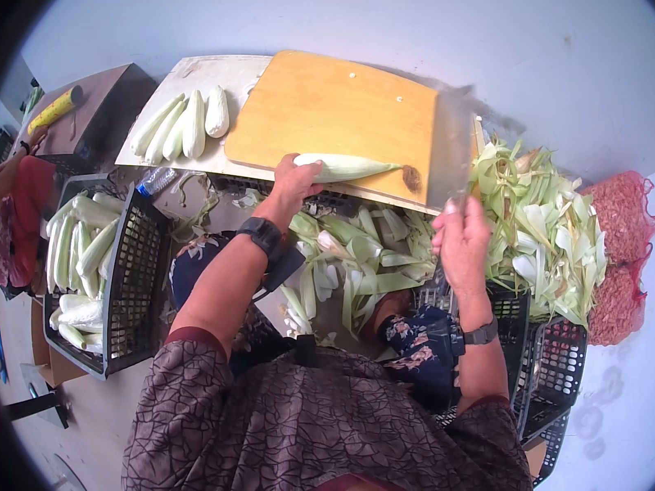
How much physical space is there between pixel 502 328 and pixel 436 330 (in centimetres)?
54.0

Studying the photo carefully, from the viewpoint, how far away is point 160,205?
0.749 meters

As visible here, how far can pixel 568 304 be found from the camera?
53.3 cm

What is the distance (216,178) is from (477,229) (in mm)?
699

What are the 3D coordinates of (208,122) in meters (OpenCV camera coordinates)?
(-0.251, -0.251, 0.434)

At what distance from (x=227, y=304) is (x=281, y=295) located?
19.33 inches

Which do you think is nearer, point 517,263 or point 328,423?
point 328,423

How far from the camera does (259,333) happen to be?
0.371 metres

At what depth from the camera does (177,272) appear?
0.944 feet

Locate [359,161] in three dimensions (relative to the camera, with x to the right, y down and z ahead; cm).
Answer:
(5.6, -15.5, 44.2)

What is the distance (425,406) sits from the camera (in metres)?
0.352

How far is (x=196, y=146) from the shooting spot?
1.407ft

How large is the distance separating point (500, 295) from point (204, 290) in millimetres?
807

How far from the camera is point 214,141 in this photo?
46.7cm

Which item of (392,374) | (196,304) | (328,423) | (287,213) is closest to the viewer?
(328,423)

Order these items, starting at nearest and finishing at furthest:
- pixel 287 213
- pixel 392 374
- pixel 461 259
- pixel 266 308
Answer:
pixel 461 259, pixel 287 213, pixel 392 374, pixel 266 308

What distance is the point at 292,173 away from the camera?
1.136 feet

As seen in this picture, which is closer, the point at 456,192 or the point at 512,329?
the point at 456,192

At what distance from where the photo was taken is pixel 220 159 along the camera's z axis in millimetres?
468

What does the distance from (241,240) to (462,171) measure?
0.287 metres

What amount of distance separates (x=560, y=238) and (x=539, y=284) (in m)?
0.139

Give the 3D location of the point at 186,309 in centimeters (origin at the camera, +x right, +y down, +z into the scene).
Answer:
(-15.3, 6.8, 23.4)

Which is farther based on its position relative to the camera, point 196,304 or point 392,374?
point 392,374
